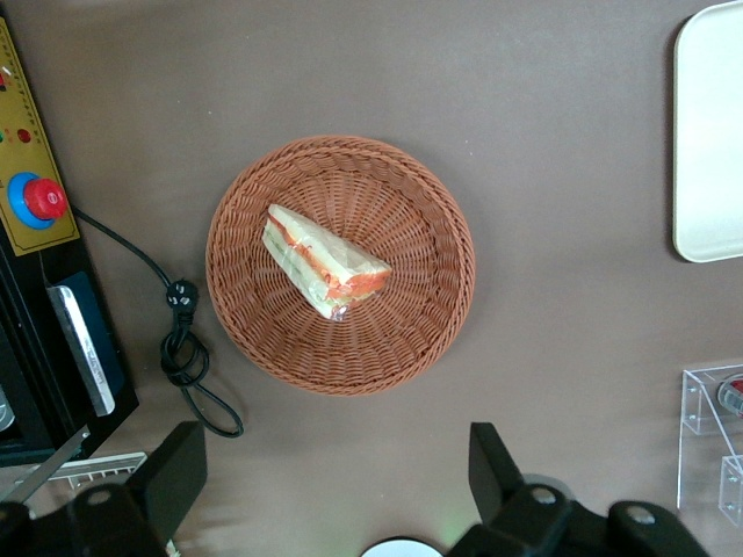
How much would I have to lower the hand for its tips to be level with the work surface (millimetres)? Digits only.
382

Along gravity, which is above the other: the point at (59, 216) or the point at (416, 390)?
point at (59, 216)

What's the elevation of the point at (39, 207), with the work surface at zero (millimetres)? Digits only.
69

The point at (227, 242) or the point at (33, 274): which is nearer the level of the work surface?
point at (227, 242)

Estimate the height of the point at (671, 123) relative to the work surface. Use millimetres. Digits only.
0

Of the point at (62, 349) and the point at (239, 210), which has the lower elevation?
point at (239, 210)

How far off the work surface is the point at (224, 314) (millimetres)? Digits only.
51

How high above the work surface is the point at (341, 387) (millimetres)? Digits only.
48

